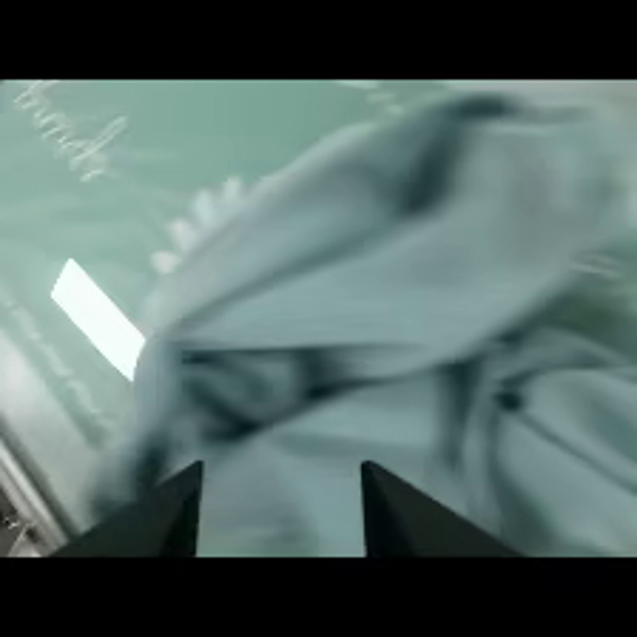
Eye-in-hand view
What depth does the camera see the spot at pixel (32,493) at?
461 mm
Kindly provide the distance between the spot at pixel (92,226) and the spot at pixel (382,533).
310 mm
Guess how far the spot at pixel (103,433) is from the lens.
422 mm
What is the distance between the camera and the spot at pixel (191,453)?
369 mm
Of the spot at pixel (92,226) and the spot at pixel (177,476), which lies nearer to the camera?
The spot at pixel (177,476)
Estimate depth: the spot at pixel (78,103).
412 mm
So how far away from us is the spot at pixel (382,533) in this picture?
171 mm
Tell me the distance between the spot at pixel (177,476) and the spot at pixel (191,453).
192 mm
